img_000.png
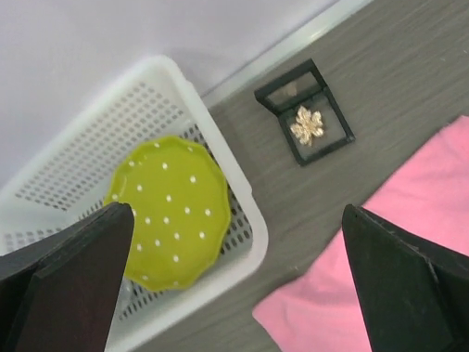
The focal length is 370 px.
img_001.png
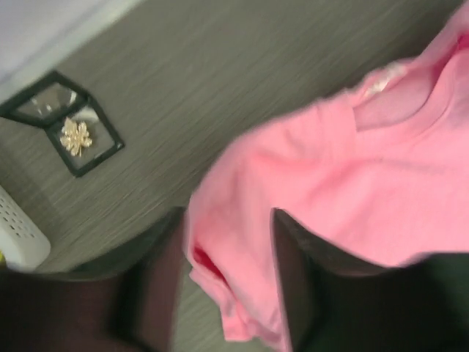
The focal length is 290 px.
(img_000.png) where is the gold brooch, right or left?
right
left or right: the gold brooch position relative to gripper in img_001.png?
left
